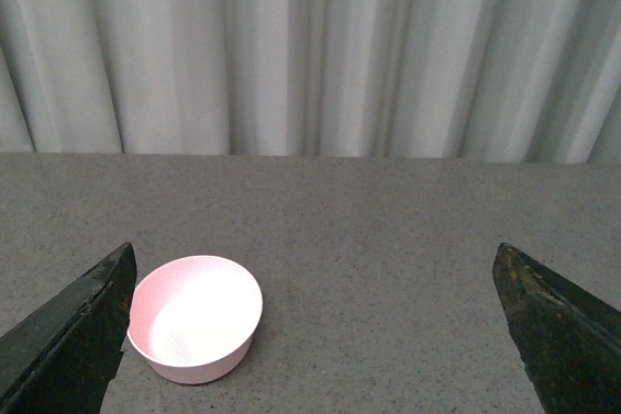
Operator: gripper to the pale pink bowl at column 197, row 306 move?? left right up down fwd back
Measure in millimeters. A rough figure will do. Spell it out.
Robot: Left by eighty-three millimetres, then down by two hundred eighty-seven millimetres, then forward by two hundred thirty-two millimetres
